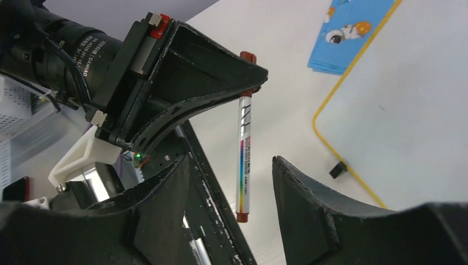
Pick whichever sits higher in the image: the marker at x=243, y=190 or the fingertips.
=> the fingertips
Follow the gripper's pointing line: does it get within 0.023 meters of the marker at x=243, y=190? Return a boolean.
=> false
